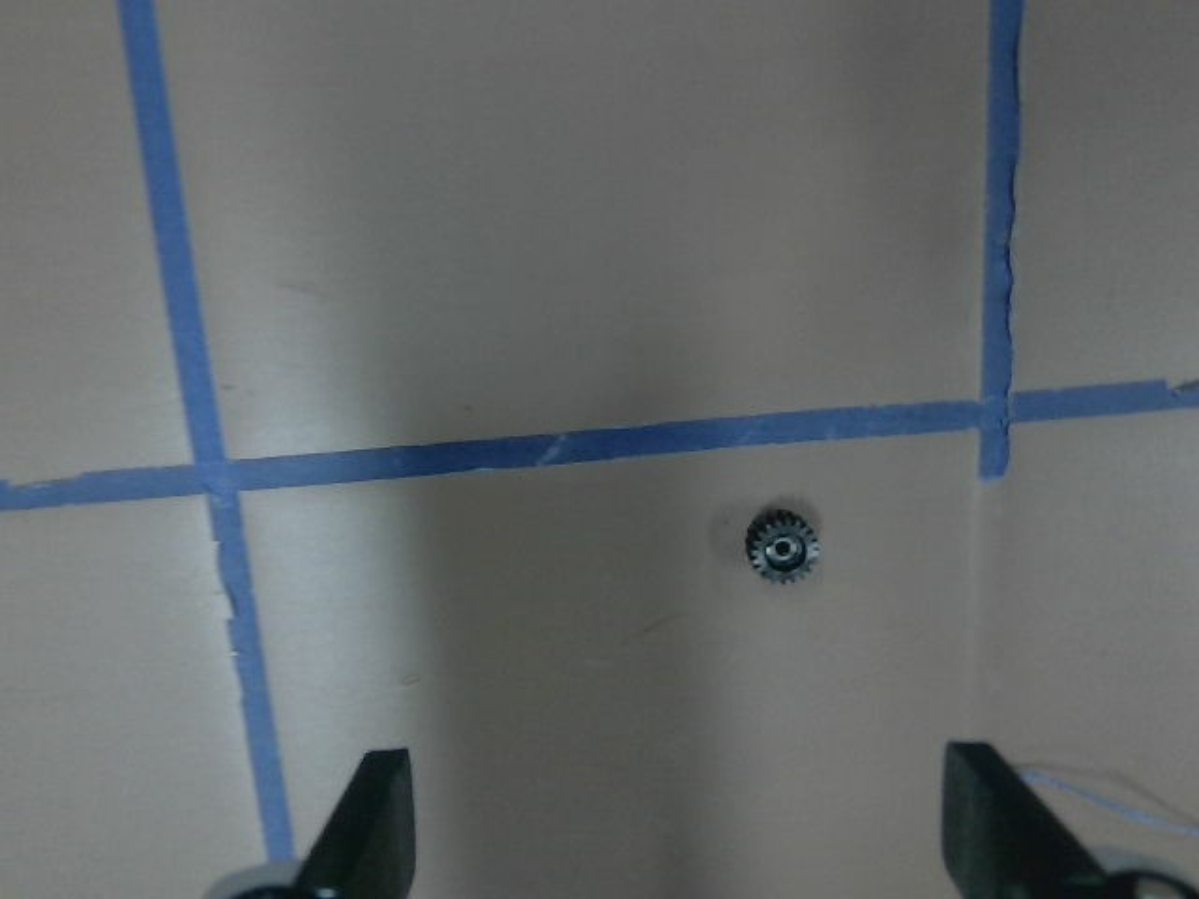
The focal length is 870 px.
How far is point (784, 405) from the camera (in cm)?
27.0
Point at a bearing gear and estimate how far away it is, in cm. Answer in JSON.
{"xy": [780, 542], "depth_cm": 27.5}
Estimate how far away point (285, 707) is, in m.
0.286
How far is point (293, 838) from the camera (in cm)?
29.6
